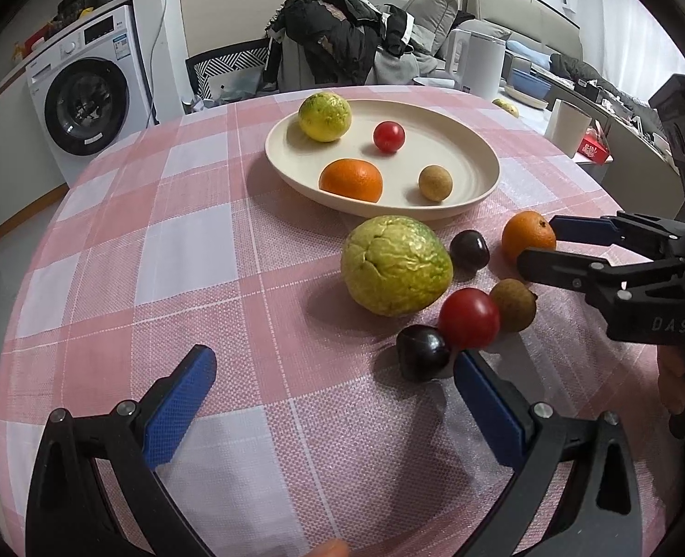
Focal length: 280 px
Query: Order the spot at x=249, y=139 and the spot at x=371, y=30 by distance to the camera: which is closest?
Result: the spot at x=249, y=139
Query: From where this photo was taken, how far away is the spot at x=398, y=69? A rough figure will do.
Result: 91 centimeters
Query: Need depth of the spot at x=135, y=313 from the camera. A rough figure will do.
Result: 14 centimeters
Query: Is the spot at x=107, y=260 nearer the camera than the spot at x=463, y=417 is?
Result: no
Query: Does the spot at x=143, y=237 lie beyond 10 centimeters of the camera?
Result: yes
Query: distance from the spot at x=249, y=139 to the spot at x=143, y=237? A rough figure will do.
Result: 16 centimeters
